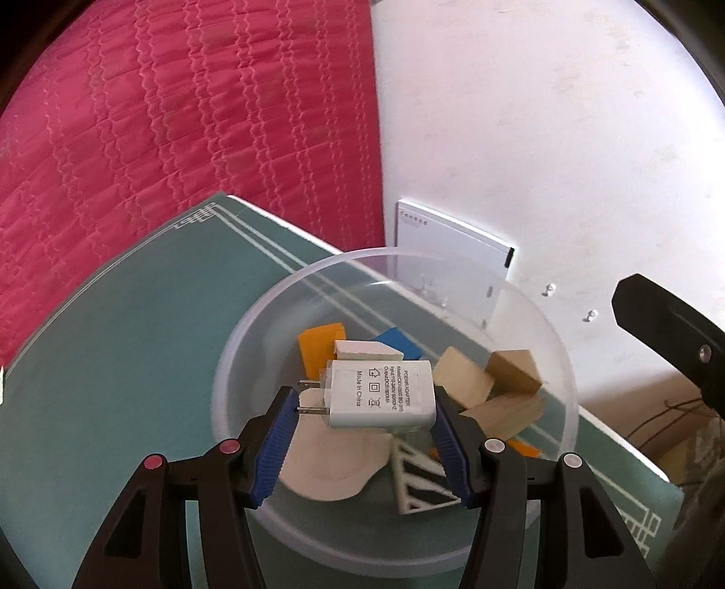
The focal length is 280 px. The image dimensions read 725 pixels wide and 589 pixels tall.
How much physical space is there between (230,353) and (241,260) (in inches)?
6.56

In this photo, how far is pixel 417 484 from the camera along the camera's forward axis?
11.3 centimetres

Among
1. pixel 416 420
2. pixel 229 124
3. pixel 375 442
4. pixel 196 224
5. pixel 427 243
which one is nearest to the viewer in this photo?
pixel 416 420

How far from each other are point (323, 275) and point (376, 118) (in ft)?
2.33

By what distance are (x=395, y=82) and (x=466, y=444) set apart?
2.811 feet

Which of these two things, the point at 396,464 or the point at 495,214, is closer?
the point at 396,464

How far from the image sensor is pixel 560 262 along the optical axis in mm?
566

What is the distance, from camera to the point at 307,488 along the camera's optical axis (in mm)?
121

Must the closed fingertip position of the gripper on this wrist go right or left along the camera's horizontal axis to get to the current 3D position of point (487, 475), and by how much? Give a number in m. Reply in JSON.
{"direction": "right", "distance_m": 0.035}

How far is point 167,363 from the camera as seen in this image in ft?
0.67

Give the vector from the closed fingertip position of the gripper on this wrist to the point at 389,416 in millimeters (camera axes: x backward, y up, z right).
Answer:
(27, -3, 10)

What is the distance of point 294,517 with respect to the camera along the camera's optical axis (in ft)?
0.36

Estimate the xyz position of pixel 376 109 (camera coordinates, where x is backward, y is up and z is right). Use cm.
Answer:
(-64.4, 60.5, 3.3)

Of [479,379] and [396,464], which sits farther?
[479,379]

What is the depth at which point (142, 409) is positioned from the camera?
17.0 centimetres

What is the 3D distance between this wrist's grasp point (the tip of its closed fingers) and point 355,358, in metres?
0.02

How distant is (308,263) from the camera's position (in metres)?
0.28

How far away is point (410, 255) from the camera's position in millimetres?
228

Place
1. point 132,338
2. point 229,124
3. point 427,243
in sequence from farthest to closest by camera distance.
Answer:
1. point 427,243
2. point 229,124
3. point 132,338

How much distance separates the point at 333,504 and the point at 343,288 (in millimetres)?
164

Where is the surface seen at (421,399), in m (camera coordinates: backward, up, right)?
(-0.107, -0.032, 0.023)

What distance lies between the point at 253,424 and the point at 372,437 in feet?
0.23

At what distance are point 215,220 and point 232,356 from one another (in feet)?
1.04

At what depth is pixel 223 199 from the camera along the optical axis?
17.01 inches

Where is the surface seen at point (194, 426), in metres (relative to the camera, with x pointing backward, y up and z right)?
(-0.165, -0.078, -0.124)

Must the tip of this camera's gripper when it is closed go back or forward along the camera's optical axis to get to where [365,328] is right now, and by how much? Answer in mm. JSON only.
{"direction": "forward", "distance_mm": 88}

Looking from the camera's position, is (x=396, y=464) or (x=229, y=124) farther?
(x=229, y=124)
